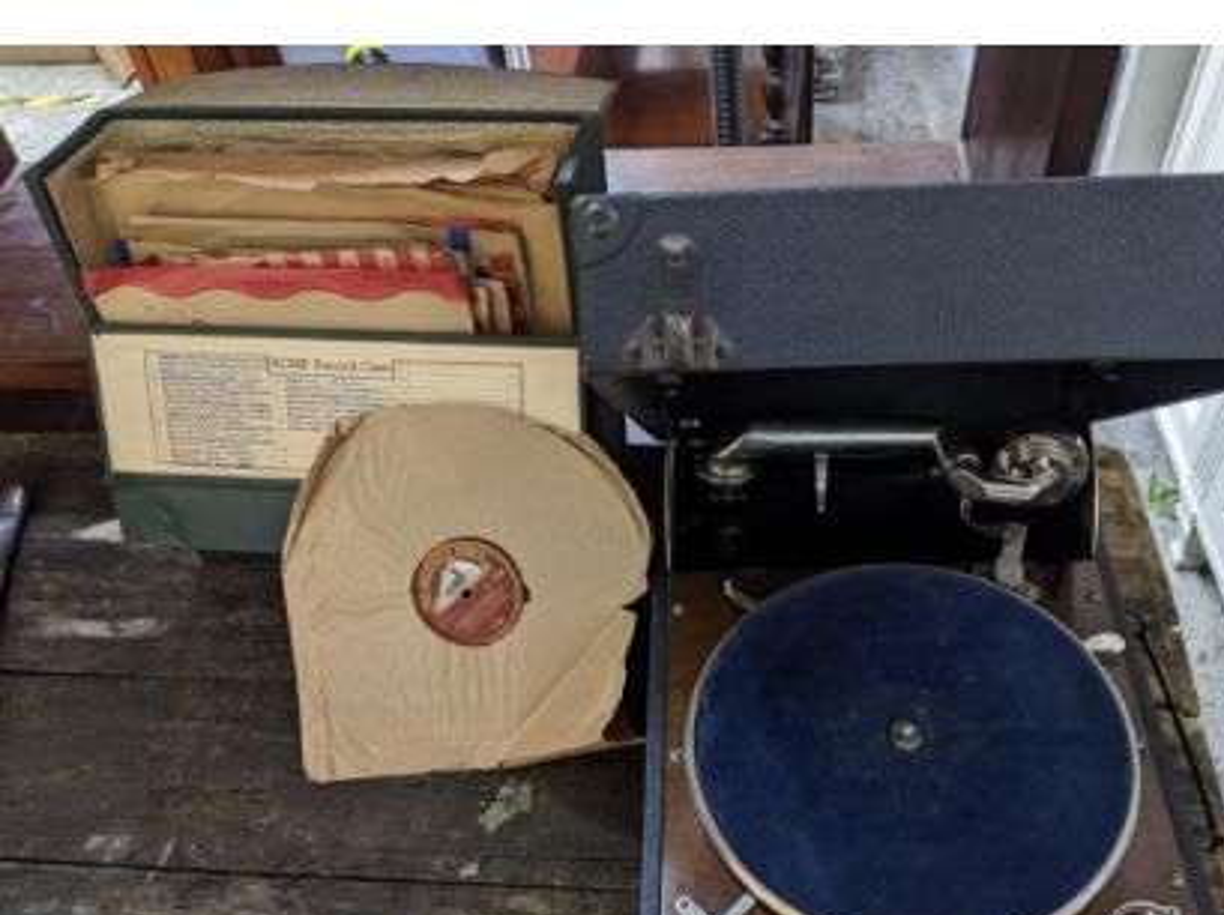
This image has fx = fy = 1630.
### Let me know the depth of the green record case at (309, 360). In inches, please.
39.3

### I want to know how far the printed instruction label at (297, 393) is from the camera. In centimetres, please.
100.9

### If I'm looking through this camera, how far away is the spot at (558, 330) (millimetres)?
1004

